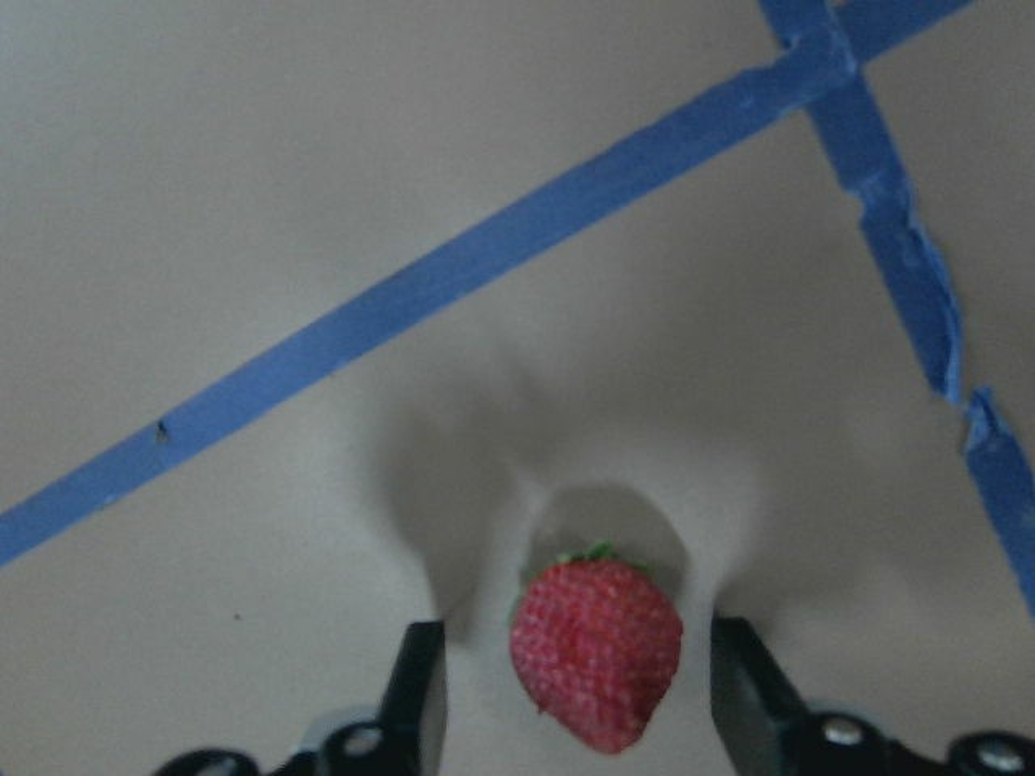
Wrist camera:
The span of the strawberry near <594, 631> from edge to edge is 3.1 centimetres.
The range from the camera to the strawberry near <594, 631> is 13.9 centimetres.
